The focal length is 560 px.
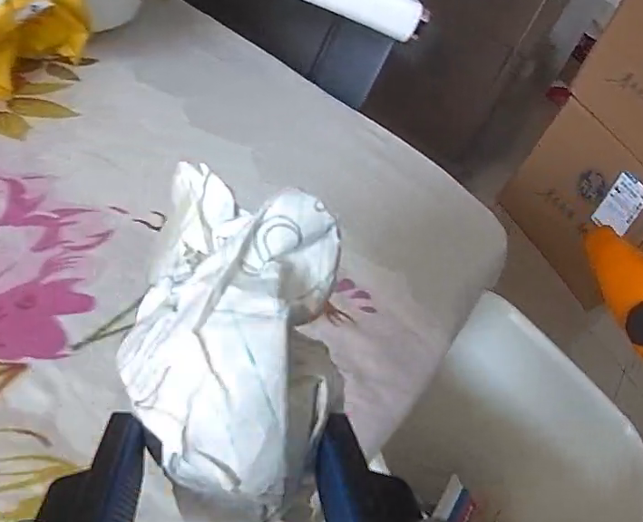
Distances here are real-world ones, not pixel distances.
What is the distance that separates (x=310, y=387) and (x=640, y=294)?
0.602 feet

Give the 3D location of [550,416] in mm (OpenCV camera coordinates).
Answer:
(197, 126, 430)

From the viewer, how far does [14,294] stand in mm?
190

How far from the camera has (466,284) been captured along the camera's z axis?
12.86 inches

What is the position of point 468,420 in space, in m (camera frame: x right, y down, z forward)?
(0.135, 0.139, 0.472)

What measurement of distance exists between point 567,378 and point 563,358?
0.053ft

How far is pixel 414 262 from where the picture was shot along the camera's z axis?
12.53 inches

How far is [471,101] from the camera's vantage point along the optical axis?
826mm

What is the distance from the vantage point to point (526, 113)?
1.176 metres

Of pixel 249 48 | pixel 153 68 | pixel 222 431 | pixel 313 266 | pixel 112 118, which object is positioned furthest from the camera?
pixel 249 48

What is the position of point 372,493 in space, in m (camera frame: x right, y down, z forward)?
(0.010, 0.040, 0.091)

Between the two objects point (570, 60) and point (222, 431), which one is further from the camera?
point (570, 60)

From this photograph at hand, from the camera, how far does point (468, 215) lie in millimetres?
393

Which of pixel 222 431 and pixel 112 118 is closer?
pixel 222 431

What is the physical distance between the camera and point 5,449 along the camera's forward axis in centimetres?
14.8

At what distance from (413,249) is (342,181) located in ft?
0.206

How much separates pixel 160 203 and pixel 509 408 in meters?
0.341

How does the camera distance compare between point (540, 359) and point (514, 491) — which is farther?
point (514, 491)

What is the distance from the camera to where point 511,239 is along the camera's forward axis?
1.106m

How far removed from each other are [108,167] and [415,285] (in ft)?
0.573

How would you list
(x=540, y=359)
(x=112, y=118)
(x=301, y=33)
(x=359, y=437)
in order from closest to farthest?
1. (x=359, y=437)
2. (x=112, y=118)
3. (x=540, y=359)
4. (x=301, y=33)

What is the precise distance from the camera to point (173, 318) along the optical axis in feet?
0.353

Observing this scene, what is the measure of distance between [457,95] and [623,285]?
587 mm
